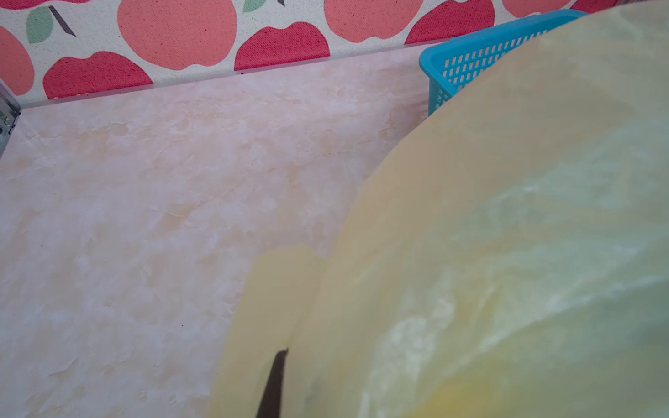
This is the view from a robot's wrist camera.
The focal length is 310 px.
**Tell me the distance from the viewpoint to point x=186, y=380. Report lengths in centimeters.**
Somewhere near 28.3 centimeters.

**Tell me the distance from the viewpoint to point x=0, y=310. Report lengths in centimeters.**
Somewhere near 29.1 centimeters.

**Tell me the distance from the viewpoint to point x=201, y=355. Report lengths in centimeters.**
Somewhere near 29.5 centimeters.

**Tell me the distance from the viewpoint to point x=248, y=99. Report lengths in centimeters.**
Somewhere near 48.3 centimeters.

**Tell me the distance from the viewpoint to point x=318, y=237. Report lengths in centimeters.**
Somewhere near 37.1 centimeters.

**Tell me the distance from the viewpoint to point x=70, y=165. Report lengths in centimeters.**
Somewhere near 39.1 centimeters.

